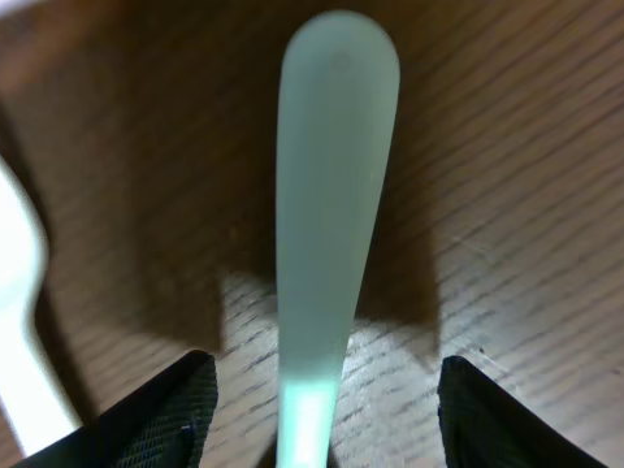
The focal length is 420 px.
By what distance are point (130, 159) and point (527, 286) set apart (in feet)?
0.307

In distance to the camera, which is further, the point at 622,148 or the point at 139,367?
the point at 139,367

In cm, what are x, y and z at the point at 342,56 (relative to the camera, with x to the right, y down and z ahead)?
(0.6, -3.2, 7.6)

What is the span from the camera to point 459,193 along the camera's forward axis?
9.0 cm

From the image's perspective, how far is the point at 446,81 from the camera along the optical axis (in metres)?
0.083

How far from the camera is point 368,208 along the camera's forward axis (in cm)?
8.7

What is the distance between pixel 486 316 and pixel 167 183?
3.13 inches

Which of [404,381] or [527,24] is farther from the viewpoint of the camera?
[404,381]

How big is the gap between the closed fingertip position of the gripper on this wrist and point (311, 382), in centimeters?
0.4

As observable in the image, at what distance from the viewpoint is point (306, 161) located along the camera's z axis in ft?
0.272

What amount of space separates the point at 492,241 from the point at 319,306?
0.041 meters

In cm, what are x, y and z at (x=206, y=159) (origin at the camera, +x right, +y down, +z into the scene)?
(-2.2, -1.6, 9.0)

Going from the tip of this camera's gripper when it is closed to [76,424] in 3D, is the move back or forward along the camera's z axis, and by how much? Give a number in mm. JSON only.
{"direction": "forward", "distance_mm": 19}

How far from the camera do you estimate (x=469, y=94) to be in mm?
84

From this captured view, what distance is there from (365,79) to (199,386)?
0.073m

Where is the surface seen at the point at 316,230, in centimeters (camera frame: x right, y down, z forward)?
(0.1, -0.1, 8.7)

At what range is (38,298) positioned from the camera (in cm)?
10.3

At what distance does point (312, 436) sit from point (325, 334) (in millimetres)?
29

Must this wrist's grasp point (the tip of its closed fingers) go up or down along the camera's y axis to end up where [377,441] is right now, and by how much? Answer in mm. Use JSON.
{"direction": "down", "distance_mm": 21}

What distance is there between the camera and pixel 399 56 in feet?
0.270

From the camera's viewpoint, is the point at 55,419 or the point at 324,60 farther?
the point at 55,419

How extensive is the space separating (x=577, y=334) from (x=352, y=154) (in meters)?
0.072

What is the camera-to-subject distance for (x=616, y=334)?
0.326 ft

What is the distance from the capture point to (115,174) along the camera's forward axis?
0.303ft

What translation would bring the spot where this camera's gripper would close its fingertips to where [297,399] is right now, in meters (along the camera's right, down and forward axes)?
(-0.006, 0.005, 0.005)
